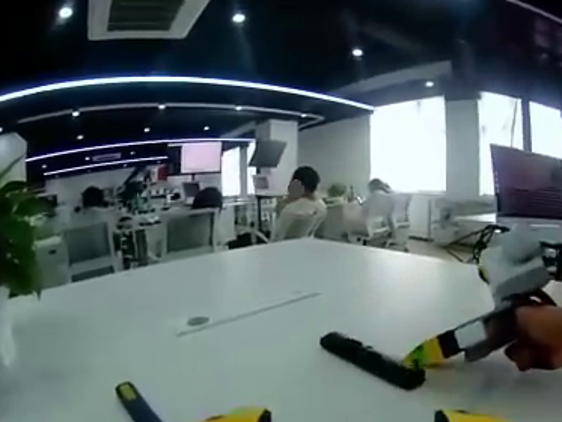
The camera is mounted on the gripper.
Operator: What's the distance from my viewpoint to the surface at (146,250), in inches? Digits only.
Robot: 111.3
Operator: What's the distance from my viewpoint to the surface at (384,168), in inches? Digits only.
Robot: 210.4
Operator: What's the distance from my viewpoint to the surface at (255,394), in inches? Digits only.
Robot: 11.6
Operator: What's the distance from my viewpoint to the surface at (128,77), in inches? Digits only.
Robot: 139.1
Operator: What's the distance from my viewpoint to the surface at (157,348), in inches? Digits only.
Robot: 16.3
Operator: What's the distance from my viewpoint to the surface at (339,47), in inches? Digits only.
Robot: 144.1
